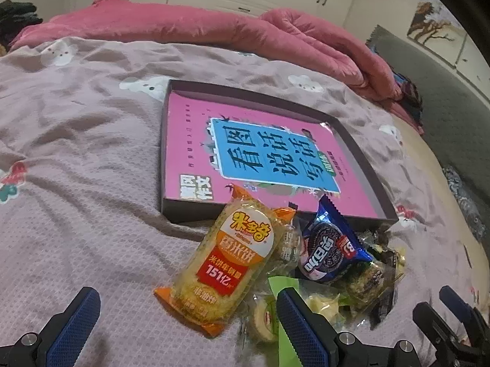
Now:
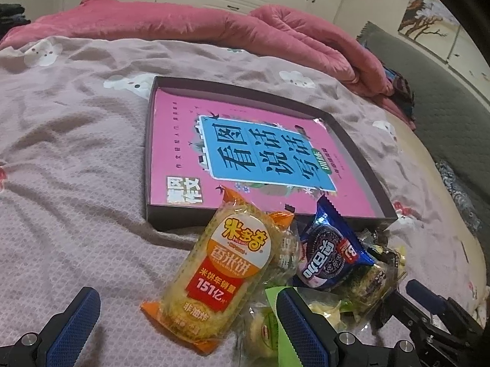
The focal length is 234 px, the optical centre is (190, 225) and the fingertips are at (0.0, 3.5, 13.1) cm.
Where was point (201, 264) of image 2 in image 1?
[210, 252]
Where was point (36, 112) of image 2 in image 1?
[55, 110]
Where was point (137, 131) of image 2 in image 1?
[152, 131]
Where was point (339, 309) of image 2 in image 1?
[338, 302]
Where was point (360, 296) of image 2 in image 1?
[358, 293]
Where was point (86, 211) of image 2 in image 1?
[105, 203]
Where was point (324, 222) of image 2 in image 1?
[325, 220]
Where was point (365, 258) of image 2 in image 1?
[363, 255]
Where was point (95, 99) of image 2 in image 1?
[111, 100]
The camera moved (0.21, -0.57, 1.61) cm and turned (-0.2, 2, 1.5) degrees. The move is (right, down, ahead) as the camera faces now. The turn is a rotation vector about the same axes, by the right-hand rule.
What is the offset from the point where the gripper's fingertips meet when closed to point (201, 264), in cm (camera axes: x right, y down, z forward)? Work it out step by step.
In image 1: (210, 252)
Lens distortion: small
With the camera's turn undone = (210, 252) rotated by (0.2, -2, -1.5) degrees = (202, 251)
Parallax in y = 251 - 264 = -13 px
Pixels from centre = 251 - 225 = 26 px
Depth = (focal length * move down - pixels from centre * move ahead) / parallax = (234 * (-0.57) - 26 * 1.61) / (-13) = (-133.38 - 41.86) / (-13) = -175.24 / (-13) = 13.5 cm
Right of the camera = (x - centre x) * depth / focal length = (201 - 190) * 13.5 / 234 = 0.6 cm
Down from the camera = (y - centre y) * depth / focal length = (264 - 225) * 13.5 / 234 = 2.2 cm
From the fingertips = (right, down, depth) - fingertips = (0.6, 2.2, 13.5) - (0.0, 3.5, 13.1) = (0.6, -1.3, 0.4) cm
If I closed now, would that point be between the fingertips? maybe
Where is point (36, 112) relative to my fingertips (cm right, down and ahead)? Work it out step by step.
In image 1: (55, 110)
Lens distortion: too large to triangulate
Depth by eye ≈ 21.3 cm
Right of the camera ≈ -18.6 cm
Down from the camera ≈ -13.7 cm
From the fingertips = (right, down, depth) - fingertips = (-18.6, -13.7, 21.3) - (0.0, 3.5, 13.1) = (-18.6, -17.2, 8.2) cm
If I closed now, would that point be between the fingertips? no
